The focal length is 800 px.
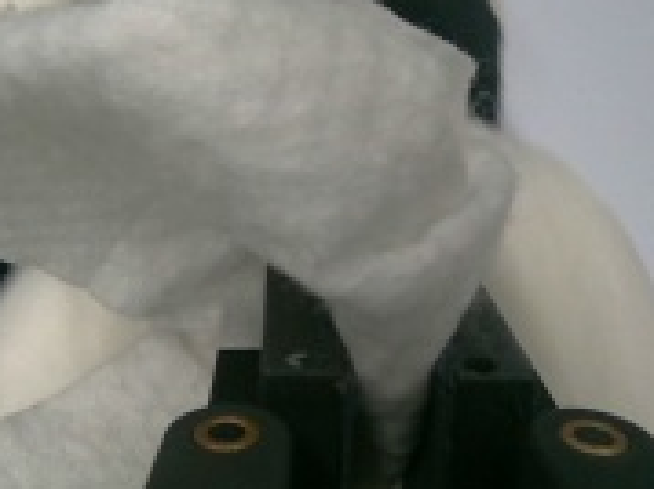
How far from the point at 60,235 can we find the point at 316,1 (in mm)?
40

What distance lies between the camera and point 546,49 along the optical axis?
268 mm

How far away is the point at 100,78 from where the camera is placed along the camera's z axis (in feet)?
0.223

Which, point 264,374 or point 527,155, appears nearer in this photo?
point 264,374

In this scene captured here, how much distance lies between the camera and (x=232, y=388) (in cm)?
8.4

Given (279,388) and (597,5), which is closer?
(279,388)

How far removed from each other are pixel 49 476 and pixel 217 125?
2.84 inches

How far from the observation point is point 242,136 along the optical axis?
6.9 centimetres

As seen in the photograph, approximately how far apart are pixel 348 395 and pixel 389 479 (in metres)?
0.018

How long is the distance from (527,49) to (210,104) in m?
0.220

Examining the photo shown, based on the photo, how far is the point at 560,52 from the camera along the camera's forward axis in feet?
0.878

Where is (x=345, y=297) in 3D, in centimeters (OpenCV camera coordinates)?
(0.2, 0.5, 7.8)

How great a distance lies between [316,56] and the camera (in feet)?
0.224

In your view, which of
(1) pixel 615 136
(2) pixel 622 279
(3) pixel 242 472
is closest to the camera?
(3) pixel 242 472

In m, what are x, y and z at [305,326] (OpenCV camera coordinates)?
(-0.002, 0.009, 0.085)

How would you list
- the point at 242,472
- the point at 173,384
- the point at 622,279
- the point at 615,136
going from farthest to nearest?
the point at 615,136
the point at 622,279
the point at 173,384
the point at 242,472

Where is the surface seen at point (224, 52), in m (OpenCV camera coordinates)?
(-0.009, -0.016, 0.067)

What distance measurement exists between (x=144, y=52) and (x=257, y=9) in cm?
1.0

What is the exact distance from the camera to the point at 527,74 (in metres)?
0.264

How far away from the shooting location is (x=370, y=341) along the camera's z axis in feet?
0.264

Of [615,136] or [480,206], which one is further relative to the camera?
[615,136]

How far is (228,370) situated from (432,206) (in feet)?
0.097

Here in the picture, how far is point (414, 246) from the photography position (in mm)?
77
